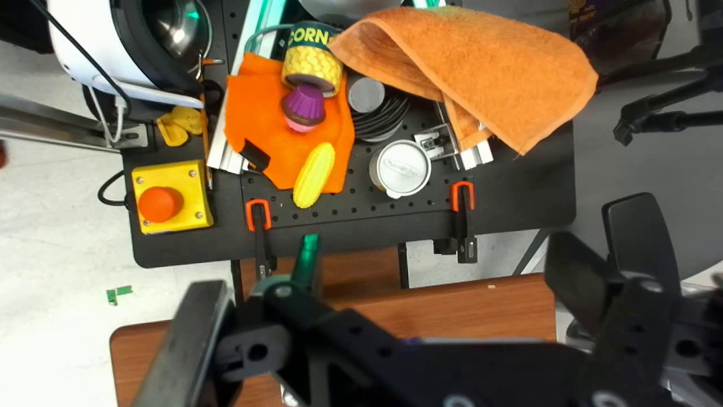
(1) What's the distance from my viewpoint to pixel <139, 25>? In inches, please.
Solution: 15.0 inches
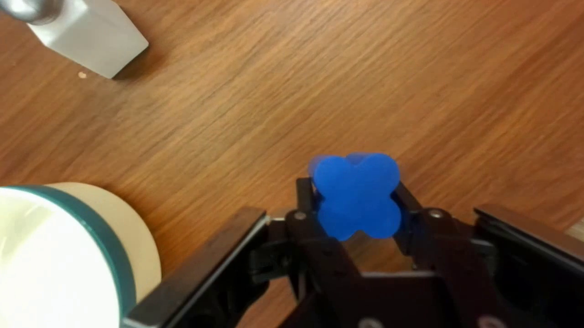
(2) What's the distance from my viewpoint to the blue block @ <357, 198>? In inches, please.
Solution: 5.7 inches
